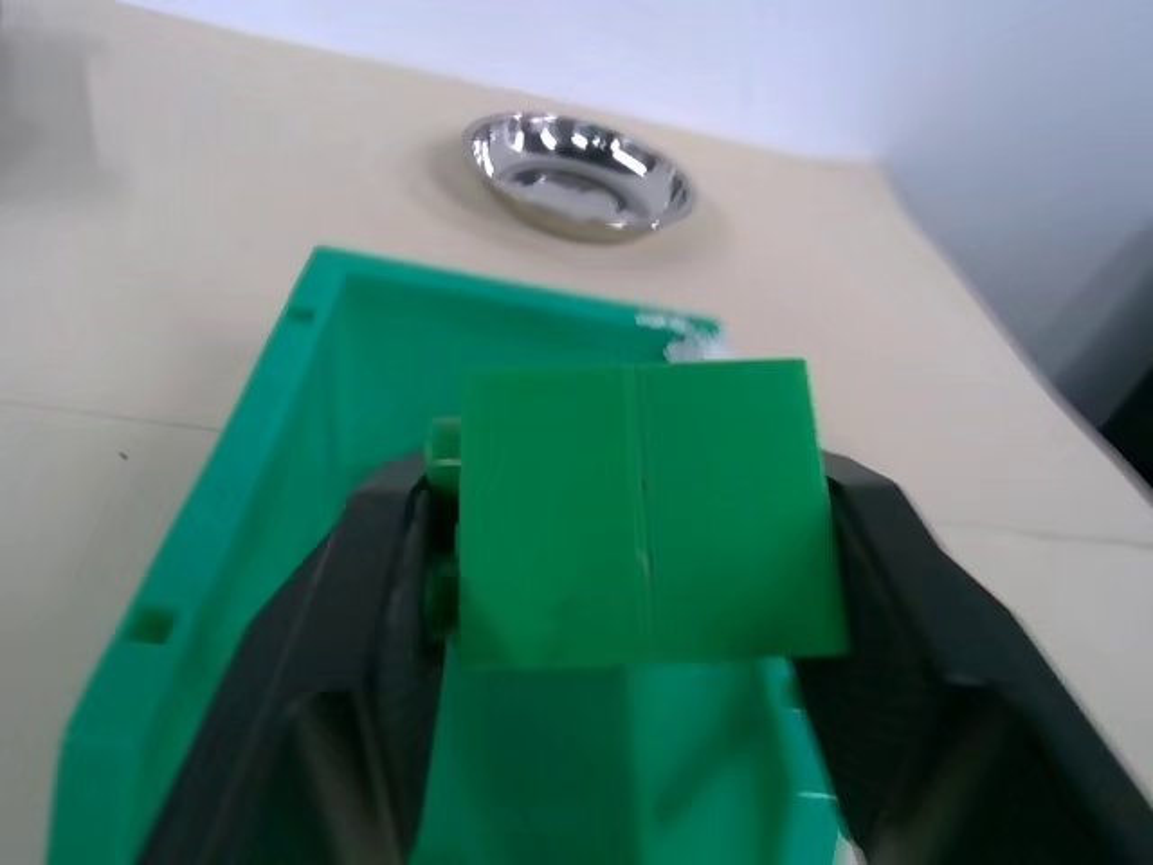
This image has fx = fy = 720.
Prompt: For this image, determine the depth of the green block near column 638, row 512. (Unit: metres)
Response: 0.077 m

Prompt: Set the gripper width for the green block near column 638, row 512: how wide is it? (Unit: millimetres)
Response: 40 mm

